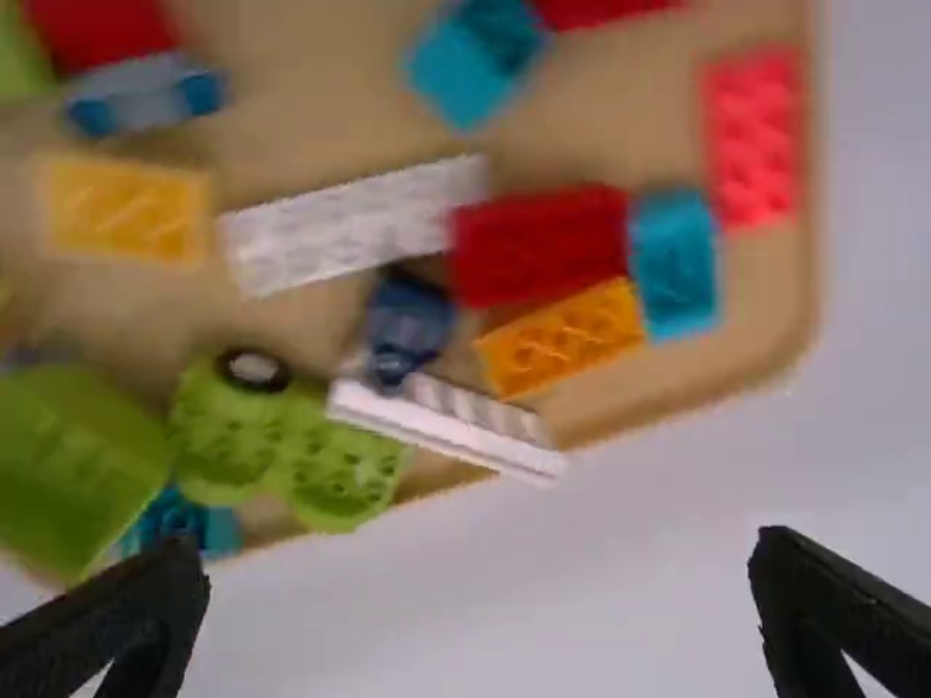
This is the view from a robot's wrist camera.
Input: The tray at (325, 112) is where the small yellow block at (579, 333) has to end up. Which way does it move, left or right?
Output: left
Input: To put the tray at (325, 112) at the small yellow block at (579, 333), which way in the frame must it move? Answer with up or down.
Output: down
